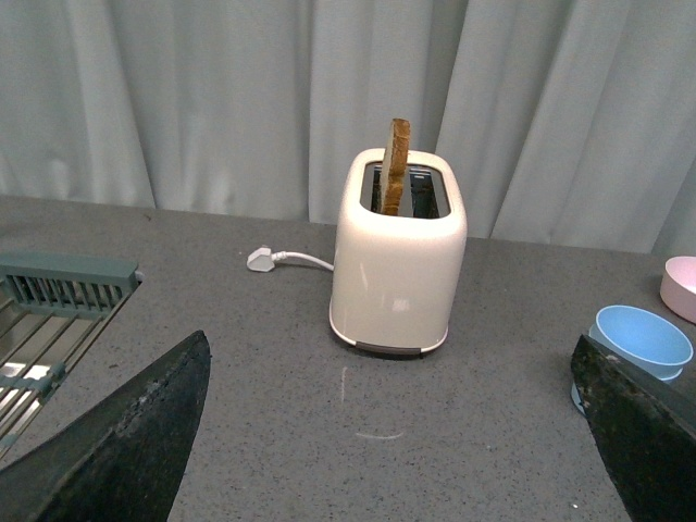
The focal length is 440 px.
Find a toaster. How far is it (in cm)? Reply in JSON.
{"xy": [398, 261], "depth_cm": 40.8}
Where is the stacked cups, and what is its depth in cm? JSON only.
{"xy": [643, 342], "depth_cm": 42.9}
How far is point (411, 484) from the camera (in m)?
0.367
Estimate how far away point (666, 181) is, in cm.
64.6
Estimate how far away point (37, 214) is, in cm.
72.4
